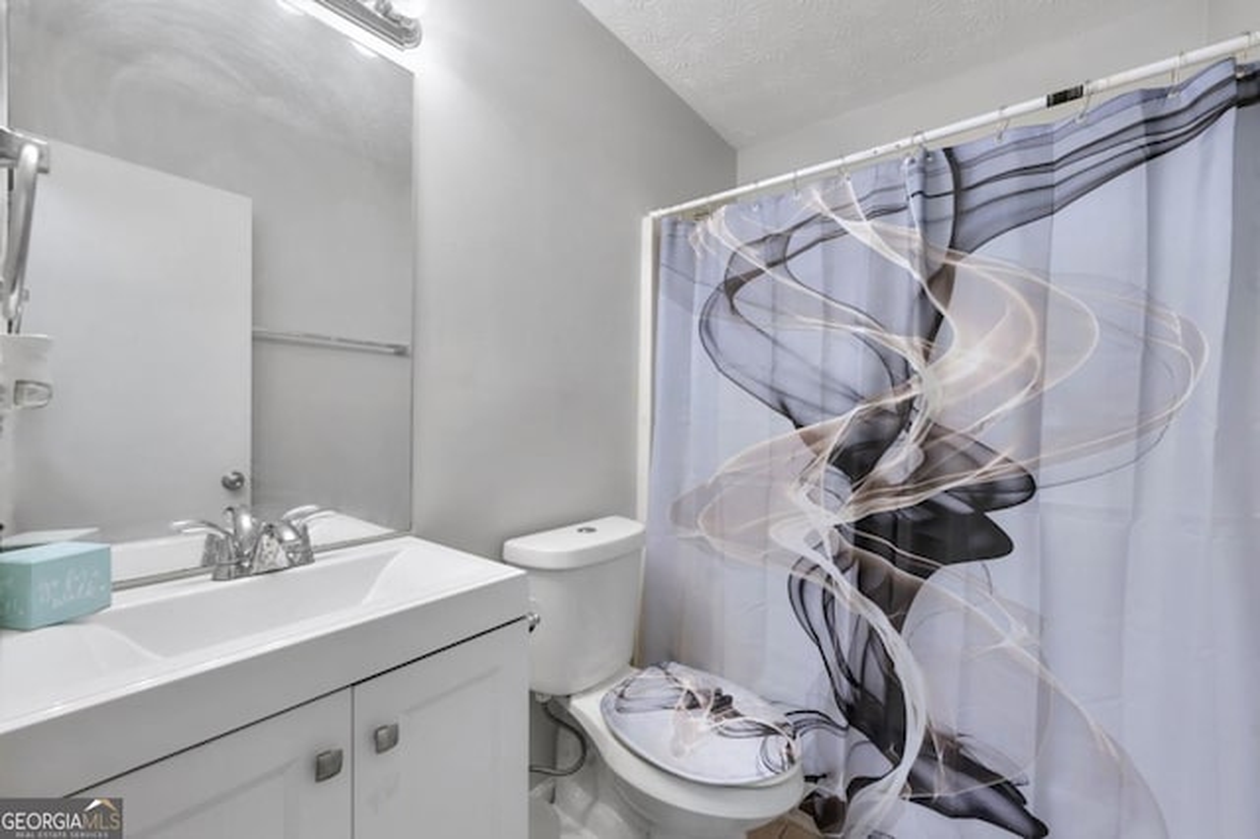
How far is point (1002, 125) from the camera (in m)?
1.148
